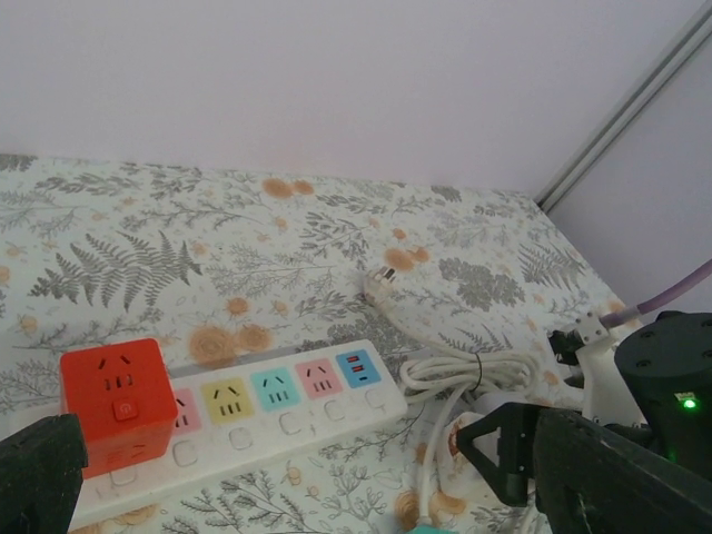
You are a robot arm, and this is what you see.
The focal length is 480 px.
The green light at (688,402) - right of the hand or not? Reply YES or NO.
Answer: YES
How far ahead of your fingertips is the green light at (688,402), counting only the way the gripper faces (mm)?
Answer: 103
